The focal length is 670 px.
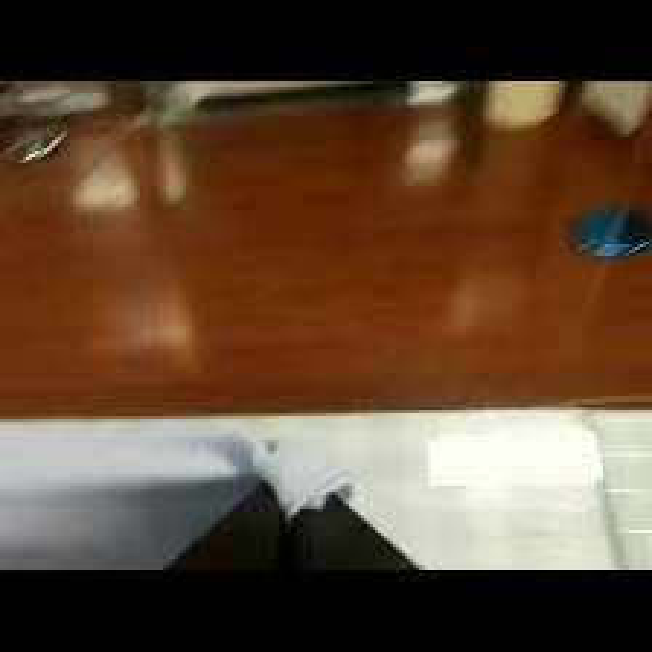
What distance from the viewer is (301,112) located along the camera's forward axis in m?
1.378

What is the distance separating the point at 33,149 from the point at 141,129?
8.82 inches

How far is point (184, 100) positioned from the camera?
1.462 meters

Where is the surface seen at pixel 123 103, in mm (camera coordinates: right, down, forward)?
(-354, -576, 1484)

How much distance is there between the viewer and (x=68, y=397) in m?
0.908

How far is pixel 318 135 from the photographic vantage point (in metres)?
1.310

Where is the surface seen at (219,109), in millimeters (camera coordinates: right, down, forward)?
(-135, -539, 1420)

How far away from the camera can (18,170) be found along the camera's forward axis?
4.376 feet

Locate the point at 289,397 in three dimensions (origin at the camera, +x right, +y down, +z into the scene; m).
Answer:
(0.009, 0.046, 0.871)

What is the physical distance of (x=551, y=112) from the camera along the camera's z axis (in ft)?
4.199

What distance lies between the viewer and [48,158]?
4.437ft

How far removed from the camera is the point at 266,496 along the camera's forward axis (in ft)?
0.571

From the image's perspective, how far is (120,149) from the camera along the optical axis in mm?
1348
